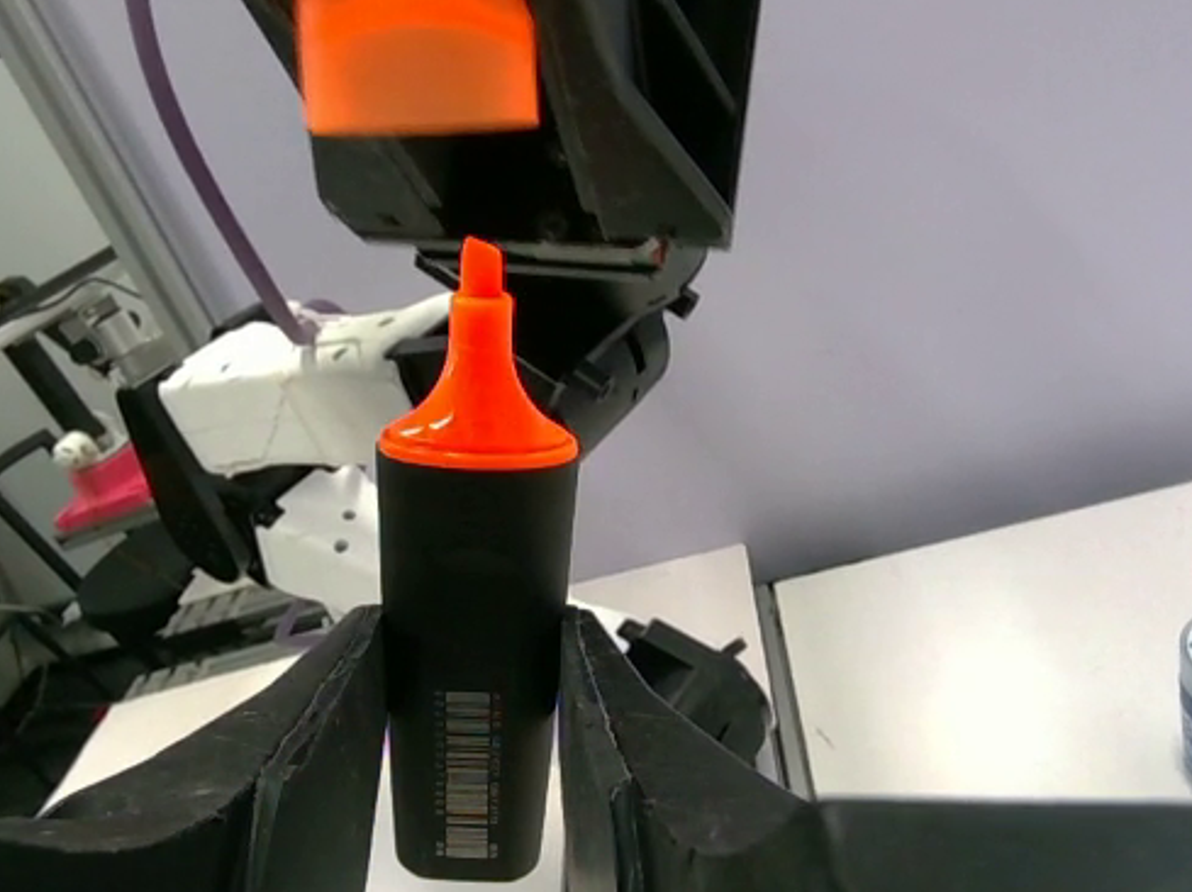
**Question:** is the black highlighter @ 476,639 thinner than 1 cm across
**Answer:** No

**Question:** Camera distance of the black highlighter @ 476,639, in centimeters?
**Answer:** About 13 cm

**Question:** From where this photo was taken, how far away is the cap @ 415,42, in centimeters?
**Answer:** About 10 cm

